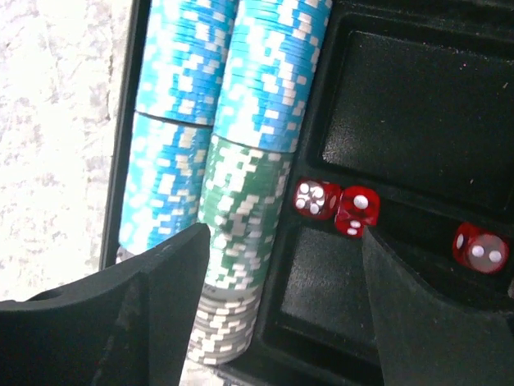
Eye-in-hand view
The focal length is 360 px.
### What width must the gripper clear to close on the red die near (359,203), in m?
Maybe 0.018 m.

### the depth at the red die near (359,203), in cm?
About 16.1 cm.

